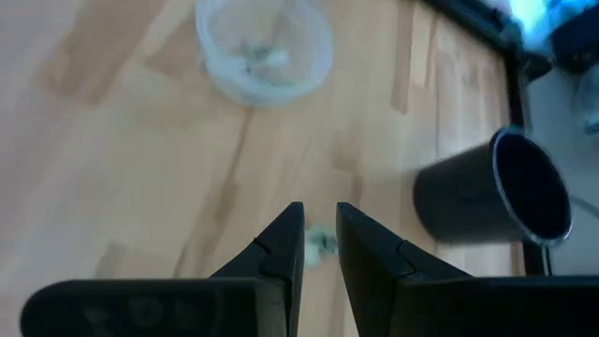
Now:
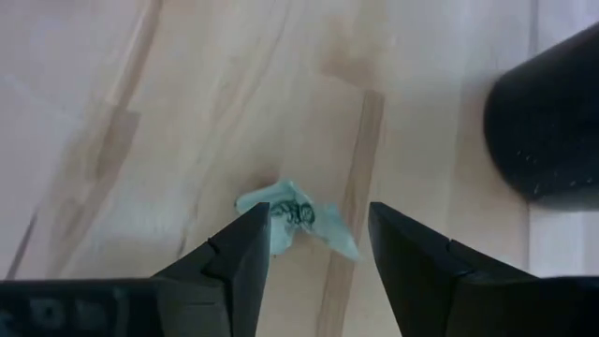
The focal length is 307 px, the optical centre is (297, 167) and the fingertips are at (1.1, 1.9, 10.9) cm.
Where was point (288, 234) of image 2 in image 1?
[320, 255]
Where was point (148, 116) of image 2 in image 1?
[244, 186]
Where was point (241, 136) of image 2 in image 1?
[291, 198]
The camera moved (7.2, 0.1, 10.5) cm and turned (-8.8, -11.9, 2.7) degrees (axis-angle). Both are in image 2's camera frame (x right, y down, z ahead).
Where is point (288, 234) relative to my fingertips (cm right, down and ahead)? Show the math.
In image 1: (320, 255)
Lens distortion: small
With the camera's turn undone = (320, 255) rotated by (8.8, 11.9, -2.7) degrees = (388, 205)
Disparity in x = 388 - 288 = 100 px
Pixels from centre = 388 - 297 = 91 px
Depth = (focal length * move right - pixels from centre * move ahead) / disparity = (307 * 7.2 - 91 * 10.5) / 100 = (2210.4 - 955.5) / 100 = 1254.9 / 100 = 12.5 cm
Right of the camera = (x - centre x) * depth / focal length = (288 - 297) * 12.5 / 307 = -0.4 cm
Down from the camera = (y - centre y) * depth / focal length = (234 - 167) * 12.5 / 307 = 2.7 cm
Offset = (right, down, depth) - fingertips = (-0.4, 2.7, 12.5) - (1.1, 1.9, 10.9) = (-1.5, 0.8, 1.6) cm
Between the fingers? maybe
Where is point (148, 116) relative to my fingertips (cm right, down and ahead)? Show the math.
In image 1: (244, 186)
Lens distortion: small
With the camera's turn undone = (244, 186) rotated by (8.8, 11.9, -2.7) degrees = (308, 140)
Disparity in x = 308 - 148 = 160 px
Pixels from centre = 308 - 297 = 11 px
Depth = (focal length * move right - pixels from centre * move ahead) / disparity = (307 * 7.2 - 11 * 10.5) / 160 = (2210.4 - 115.5) / 160 = 2094.9 / 160 = 13.1 cm
Right of the camera = (x - centre x) * depth / focal length = (148 - 297) * 13.1 / 307 = -6.4 cm
Down from the camera = (y - centre y) * depth / focal length = (116 - 167) * 13.1 / 307 = -2.2 cm
Offset = (right, down, depth) - fingertips = (-6.4, -2.2, 13.1) - (1.1, 1.9, 10.9) = (-7.5, -4.1, 2.2) cm
Between the fingers? no
